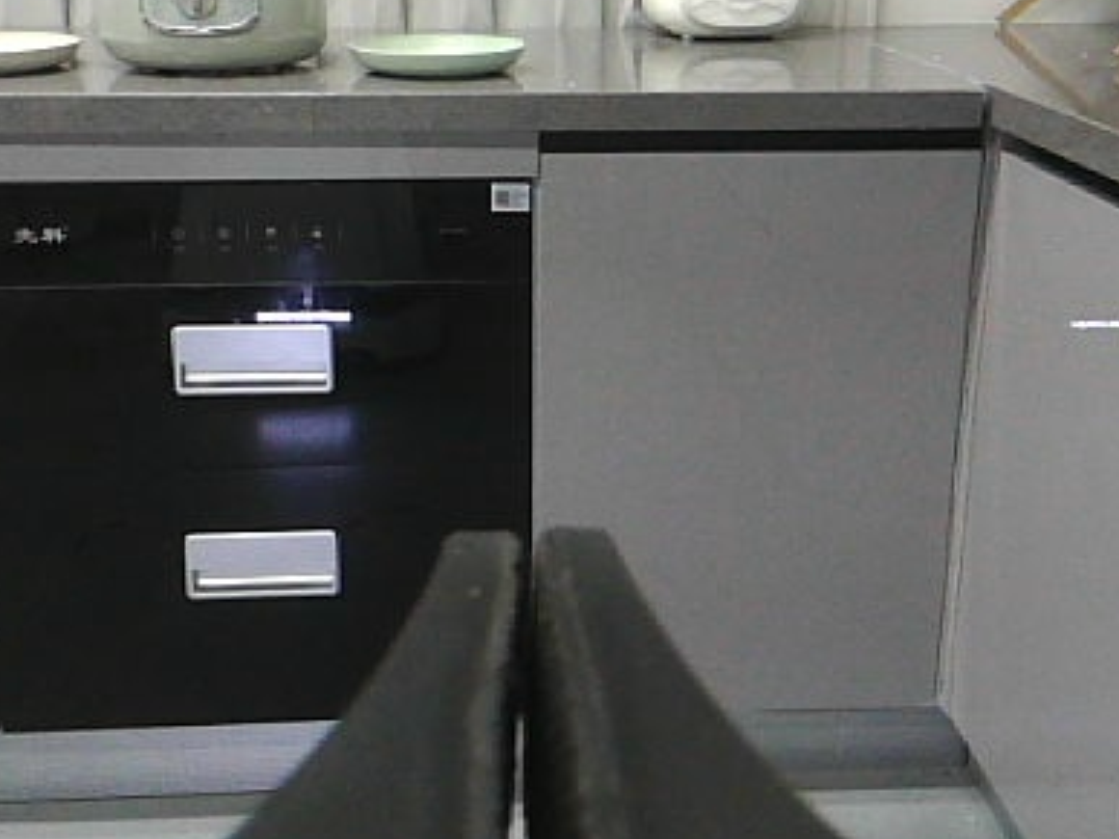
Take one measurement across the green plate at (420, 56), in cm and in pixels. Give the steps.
Actual size ≈ 17.8 cm
Endpoints: (354, 56), (519, 56)
Size in the image = 519 - 354 = 165 px
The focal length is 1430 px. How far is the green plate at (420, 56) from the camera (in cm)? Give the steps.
Distance from the camera = focal length · actual size / size in the image = 1430 · 17.8 / 165 = 154.3 cm
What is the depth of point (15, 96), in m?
1.40
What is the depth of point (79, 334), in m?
1.48
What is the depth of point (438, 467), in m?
1.55
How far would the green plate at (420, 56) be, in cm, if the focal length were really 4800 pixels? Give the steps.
Distance from the camera = focal length · actual size / size in the image = 4800 · 17.8 / 165 = 517.8 cm
